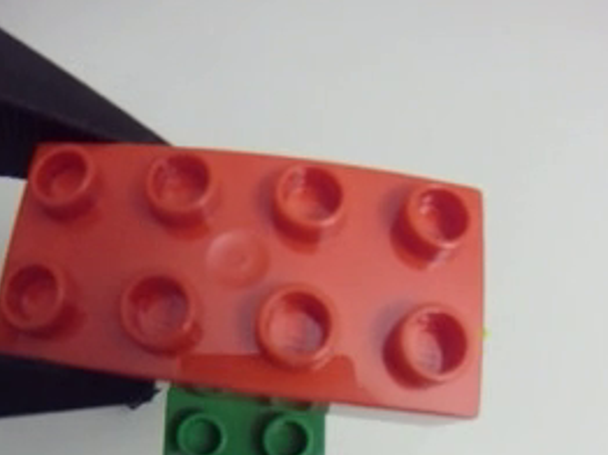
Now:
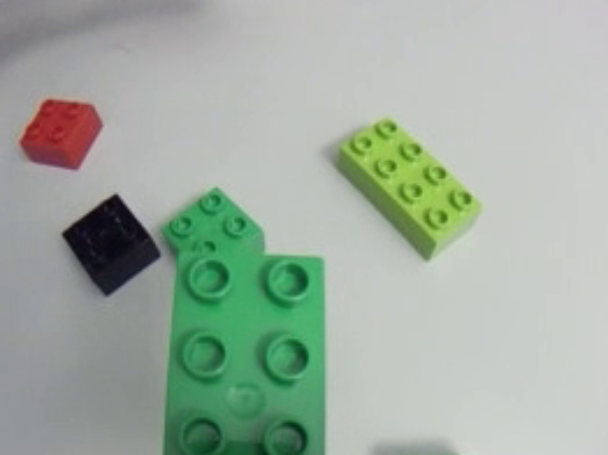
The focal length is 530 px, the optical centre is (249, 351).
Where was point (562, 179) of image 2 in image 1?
[563, 293]
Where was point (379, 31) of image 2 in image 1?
[394, 135]
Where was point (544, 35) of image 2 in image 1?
[552, 135]
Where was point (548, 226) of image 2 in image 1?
[548, 342]
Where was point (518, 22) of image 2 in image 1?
[528, 120]
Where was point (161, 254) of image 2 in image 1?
hidden
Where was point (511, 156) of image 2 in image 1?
[517, 271]
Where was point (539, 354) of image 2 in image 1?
out of view
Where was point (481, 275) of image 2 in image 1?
[483, 394]
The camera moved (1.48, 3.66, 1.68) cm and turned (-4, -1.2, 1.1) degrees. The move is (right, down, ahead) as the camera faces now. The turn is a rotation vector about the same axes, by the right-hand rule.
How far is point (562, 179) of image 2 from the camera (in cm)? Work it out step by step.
Match in image 1: (563, 293)
Lens distortion: too large to triangulate
Depth by eye: about 23.1 cm
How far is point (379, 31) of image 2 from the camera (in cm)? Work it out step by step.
Match in image 1: (394, 135)
Lens distortion: too large to triangulate
Depth by eye: about 26.6 cm
